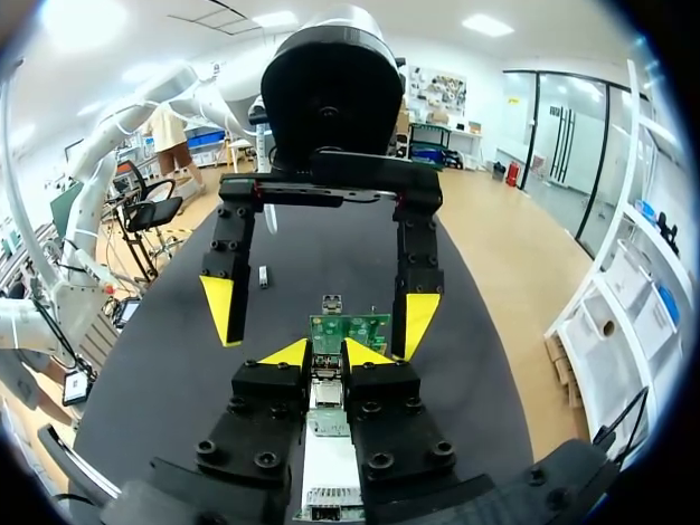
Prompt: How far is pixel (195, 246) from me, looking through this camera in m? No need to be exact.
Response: 0.49

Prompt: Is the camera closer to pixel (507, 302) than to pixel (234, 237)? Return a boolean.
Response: False

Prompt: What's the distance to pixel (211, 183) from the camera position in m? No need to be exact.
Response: 2.97

